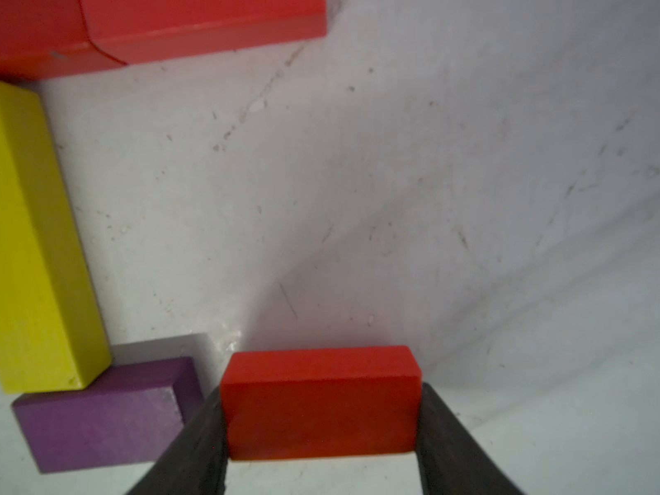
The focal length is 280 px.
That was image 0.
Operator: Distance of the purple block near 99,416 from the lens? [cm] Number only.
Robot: 9.3
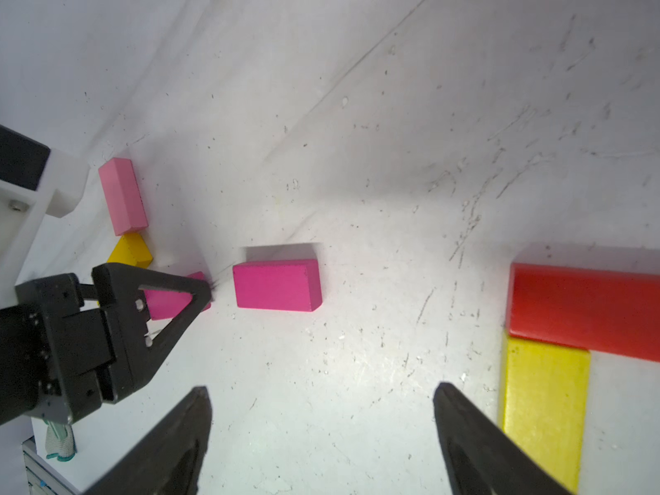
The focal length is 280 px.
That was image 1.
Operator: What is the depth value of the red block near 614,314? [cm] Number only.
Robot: 11.4
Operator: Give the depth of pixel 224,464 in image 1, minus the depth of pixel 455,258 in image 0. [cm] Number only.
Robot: 15.1
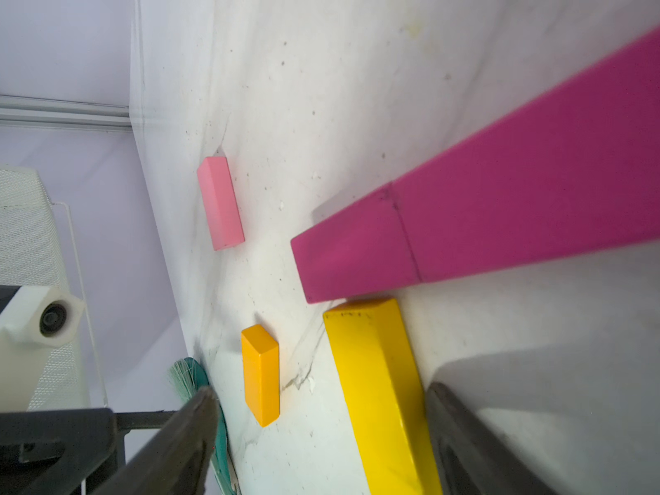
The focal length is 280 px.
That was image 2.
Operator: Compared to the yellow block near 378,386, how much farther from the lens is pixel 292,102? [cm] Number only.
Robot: 2.8
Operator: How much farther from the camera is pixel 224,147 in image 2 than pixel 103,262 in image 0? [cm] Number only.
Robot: 10.4
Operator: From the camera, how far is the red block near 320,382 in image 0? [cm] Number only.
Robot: 8.4
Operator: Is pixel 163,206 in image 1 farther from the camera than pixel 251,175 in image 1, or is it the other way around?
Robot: pixel 163,206 in image 1
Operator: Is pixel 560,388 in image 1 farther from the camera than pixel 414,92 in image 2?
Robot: Yes.
